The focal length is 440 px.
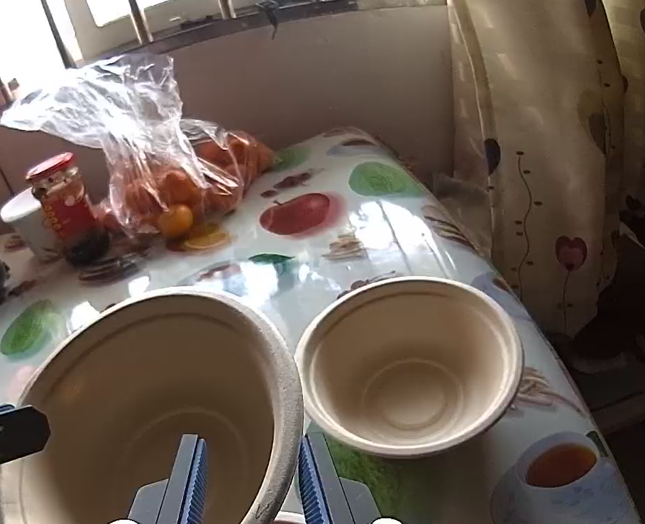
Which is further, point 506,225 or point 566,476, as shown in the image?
point 506,225

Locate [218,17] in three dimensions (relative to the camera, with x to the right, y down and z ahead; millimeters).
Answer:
(-150, -414, 635)

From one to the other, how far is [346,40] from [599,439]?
64.3 centimetres

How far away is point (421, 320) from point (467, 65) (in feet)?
1.705

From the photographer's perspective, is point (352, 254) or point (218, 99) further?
point (218, 99)

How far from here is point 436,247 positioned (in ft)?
1.277

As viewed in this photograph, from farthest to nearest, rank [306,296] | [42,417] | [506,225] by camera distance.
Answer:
1. [506,225]
2. [306,296]
3. [42,417]

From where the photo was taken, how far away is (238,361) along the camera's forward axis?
0.161 metres

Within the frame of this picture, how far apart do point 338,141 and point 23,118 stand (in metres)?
0.443

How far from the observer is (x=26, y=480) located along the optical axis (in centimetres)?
13.0

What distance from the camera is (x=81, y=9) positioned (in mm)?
606

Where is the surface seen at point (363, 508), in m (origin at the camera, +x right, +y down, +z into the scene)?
(0.011, 0.052, 0.083)

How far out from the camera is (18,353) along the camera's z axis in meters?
0.367

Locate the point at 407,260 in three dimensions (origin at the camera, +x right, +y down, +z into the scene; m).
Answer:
(0.076, -0.003, 0.384)

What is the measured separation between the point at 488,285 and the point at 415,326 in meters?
0.097

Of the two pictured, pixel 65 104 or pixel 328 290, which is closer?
pixel 328 290

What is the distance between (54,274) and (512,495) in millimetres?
549

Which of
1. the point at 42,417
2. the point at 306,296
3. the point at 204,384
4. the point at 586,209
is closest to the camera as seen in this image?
the point at 42,417

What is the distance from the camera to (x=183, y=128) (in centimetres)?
52.7

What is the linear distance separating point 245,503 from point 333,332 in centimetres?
14.4

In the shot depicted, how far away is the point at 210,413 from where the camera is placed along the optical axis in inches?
6.84

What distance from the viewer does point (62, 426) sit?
15.6 cm

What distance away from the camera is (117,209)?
0.507m
